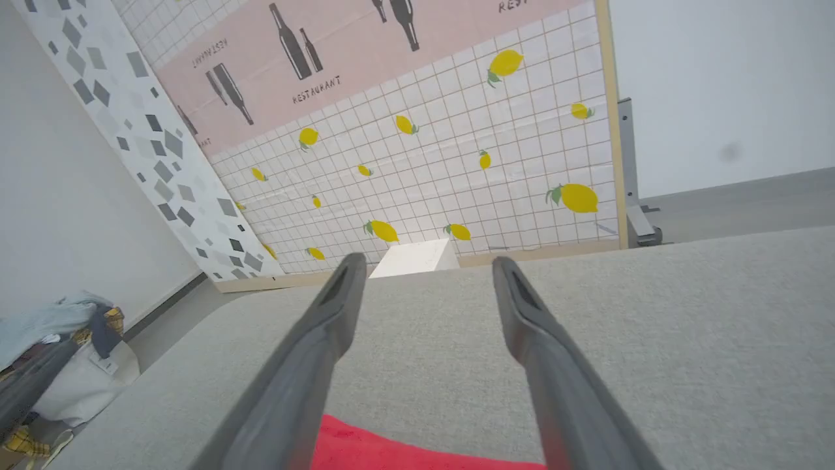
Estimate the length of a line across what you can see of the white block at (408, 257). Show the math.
Actual size ≈ 23.6 cm
Opposite edges: (380, 261), (454, 253)
Apparent size = sqrt((454 - 380)^2 + (261 - 253)^2) = 74 px
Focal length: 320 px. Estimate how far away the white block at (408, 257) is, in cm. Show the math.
Depth = focal length * actual size / apparent size = 320 * 23.6 / 74 = 102.1 cm
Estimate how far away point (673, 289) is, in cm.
29.0
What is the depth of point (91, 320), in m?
1.29
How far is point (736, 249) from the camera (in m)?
0.31
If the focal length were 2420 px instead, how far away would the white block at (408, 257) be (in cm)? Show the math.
Depth = focal length * actual size / apparent size = 2420 * 23.6 / 74 = 771.8 cm
